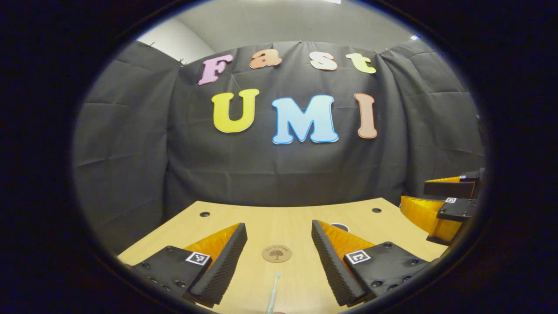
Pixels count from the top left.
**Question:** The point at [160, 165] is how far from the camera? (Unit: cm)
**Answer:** roughly 87.7 centimetres

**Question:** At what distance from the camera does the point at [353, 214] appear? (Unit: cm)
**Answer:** roughly 60.0 centimetres

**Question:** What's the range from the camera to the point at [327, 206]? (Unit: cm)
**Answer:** roughly 72.2 centimetres

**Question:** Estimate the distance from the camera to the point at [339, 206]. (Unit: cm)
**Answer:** roughly 72.0 centimetres

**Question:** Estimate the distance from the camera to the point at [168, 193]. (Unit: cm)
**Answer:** roughly 96.7 centimetres

